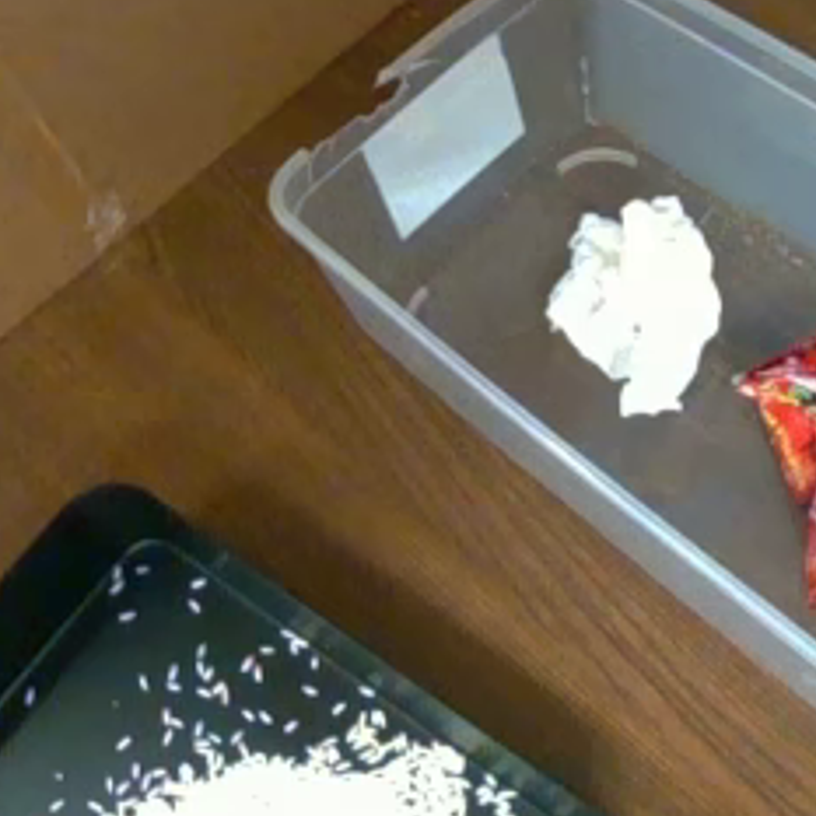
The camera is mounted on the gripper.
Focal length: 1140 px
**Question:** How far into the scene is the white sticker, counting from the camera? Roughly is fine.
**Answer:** 20 in

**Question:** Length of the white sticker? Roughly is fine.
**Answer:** 3 in

